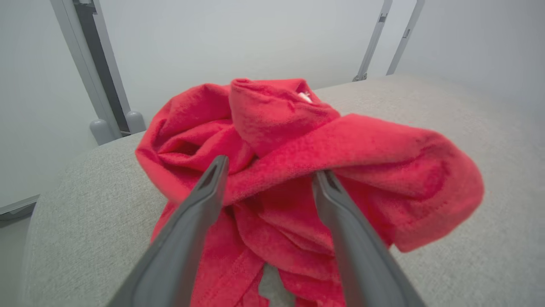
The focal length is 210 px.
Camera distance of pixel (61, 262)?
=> 17.8 cm
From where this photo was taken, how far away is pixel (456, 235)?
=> 19.8 cm
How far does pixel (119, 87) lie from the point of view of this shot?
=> 48.2 cm
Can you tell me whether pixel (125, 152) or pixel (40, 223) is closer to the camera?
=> pixel (40, 223)
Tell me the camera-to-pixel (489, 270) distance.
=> 17.4 cm
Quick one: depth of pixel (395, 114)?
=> 38.8 cm
